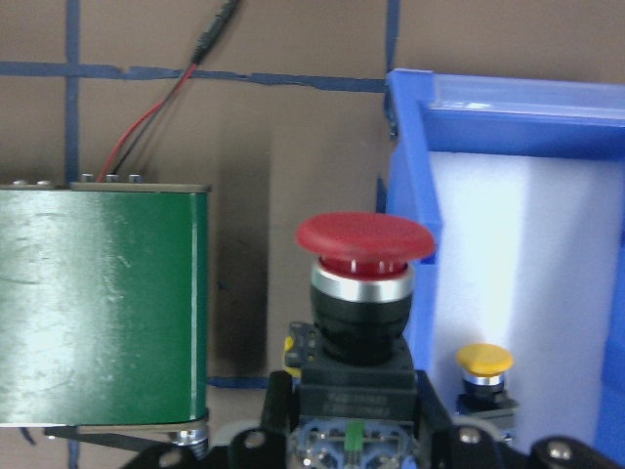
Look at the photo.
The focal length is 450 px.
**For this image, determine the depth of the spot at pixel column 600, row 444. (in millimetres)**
355 millimetres

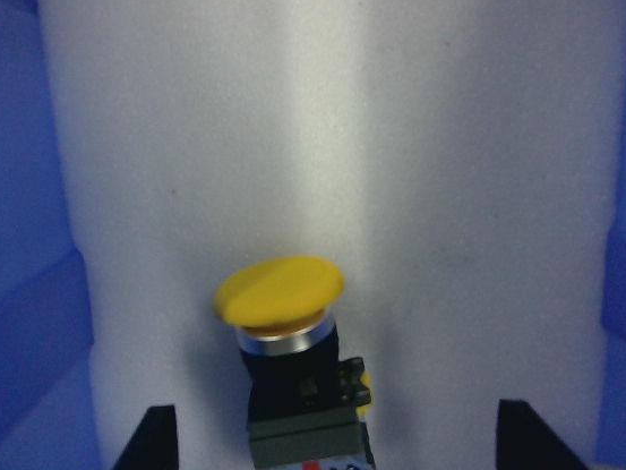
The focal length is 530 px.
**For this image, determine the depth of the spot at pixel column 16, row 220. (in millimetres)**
141 millimetres

